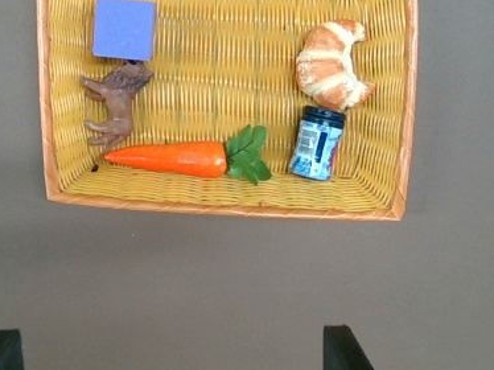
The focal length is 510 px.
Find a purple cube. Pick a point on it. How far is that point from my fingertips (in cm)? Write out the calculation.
Where the fingertips would meet: at (175, 334), depth ~ 16.4 cm
Purple cube: at (124, 27), depth ~ 53.3 cm
Ahead = object depth - fingertip depth = 53.3 - 16.4 = 36.9 cm
Right of the fingertips ~ -7.7 cm
Down from the fingertips ~ -18.7 cm
Total distance = sqrt(ahead**2 + right**2 + down**2) = sqrt(36.9**2 + (-7.7)**2 + (-18.7)**2) = 42.1 cm
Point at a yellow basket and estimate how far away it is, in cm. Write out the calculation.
Pixel: (226, 206)
Opposite edges: (40, 68), (415, 85)
Apparent size = sqrt((415 - 40)**2 + (85 - 68)**2) = 375 px
Real size ~ 39.8 cm
Depth = focal length * real size / apparent size = 510 * 39.8 / 375 = 54.1 cm
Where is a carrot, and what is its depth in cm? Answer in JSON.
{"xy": [168, 159], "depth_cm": 58.8}
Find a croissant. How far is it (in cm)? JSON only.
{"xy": [332, 64], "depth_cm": 55.1}
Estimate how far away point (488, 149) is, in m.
0.60
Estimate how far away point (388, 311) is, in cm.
62.9
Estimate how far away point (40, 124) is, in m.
0.61
